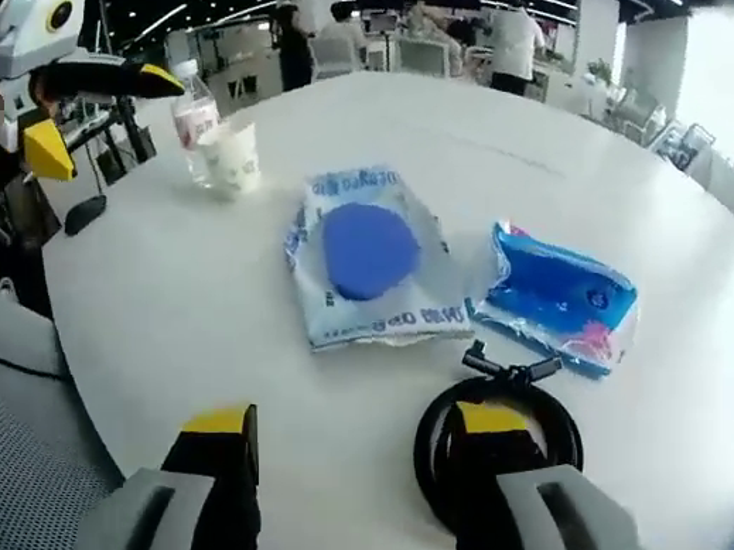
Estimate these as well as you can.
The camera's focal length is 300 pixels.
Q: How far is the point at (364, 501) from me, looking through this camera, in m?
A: about 0.125 m
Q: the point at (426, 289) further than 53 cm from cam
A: no
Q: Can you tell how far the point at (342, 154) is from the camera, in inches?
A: about 15.7 in
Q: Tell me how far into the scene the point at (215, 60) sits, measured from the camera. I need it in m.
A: about 3.811 m
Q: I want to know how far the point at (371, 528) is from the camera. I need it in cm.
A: about 11.4 cm
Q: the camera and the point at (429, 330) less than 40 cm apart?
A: yes
